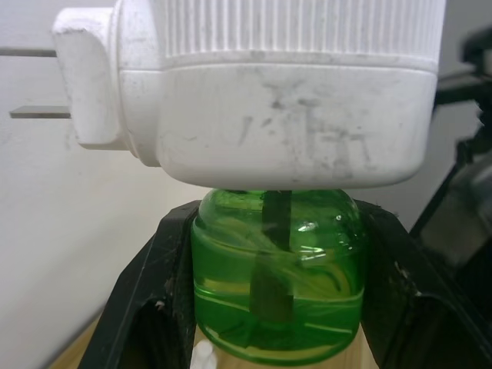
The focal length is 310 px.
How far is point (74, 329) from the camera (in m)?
0.257
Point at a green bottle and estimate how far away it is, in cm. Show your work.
Pixel: (279, 255)
Opposite edges: (194, 277), (364, 277)
Apparent size = 364 − 194 = 170 px
Physical size ≈ 3.8 cm
Depth = focal length × physical size / apparent size = 310 × 3.8 / 170 = 6.9 cm
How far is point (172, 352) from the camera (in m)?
0.062
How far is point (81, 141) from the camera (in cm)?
6.2
